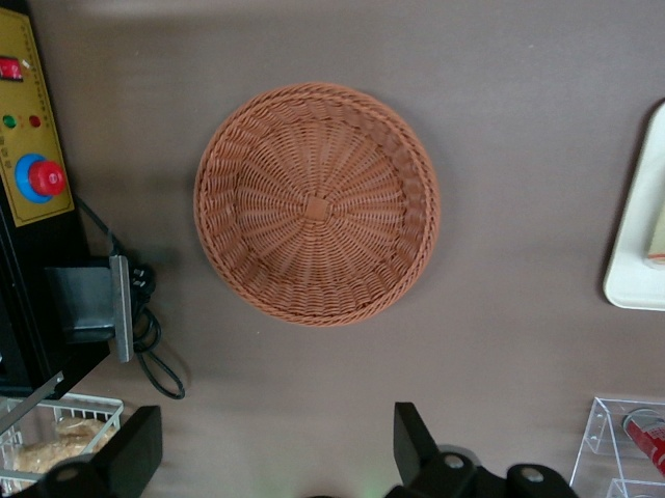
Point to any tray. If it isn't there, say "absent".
[636, 271]
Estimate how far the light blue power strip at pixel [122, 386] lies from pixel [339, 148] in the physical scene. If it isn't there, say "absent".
absent
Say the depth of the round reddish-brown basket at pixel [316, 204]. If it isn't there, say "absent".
51.5 centimeters.
